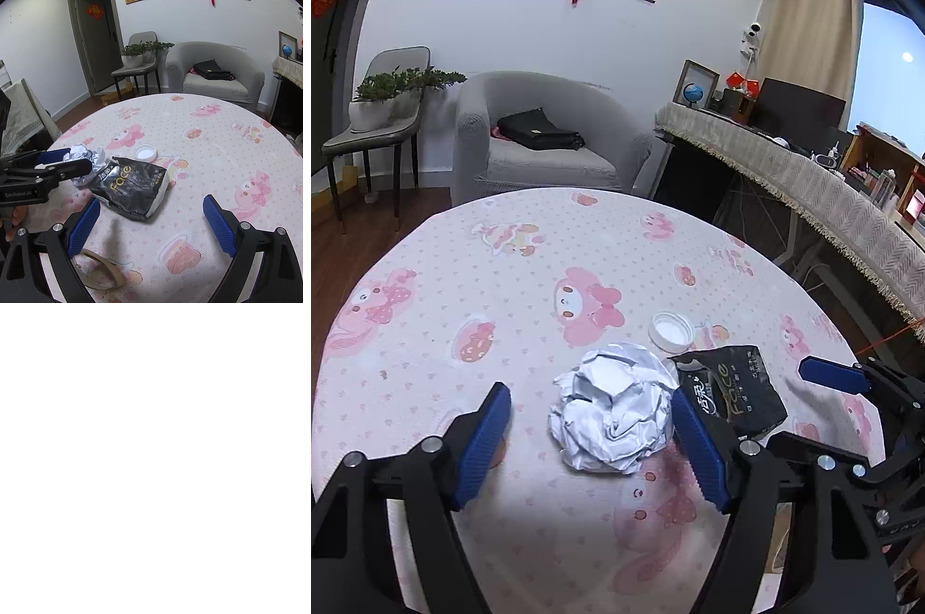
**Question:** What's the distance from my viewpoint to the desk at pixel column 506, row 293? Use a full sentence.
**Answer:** The depth of the desk at pixel column 506, row 293 is 6.9 inches.

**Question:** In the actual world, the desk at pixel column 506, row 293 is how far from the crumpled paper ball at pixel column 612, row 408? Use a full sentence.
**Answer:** The direct distance between the desk at pixel column 506, row 293 and the crumpled paper ball at pixel column 612, row 408 works out to 4.1 inches.

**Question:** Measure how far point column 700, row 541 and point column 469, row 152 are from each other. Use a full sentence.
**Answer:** The real-world distance between point column 700, row 541 and point column 469, row 152 is approximately 38.4 inches.

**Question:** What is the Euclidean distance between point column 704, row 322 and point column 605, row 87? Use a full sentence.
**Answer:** The segment joining point column 704, row 322 and point column 605, row 87 has a length of 60.4 inches.

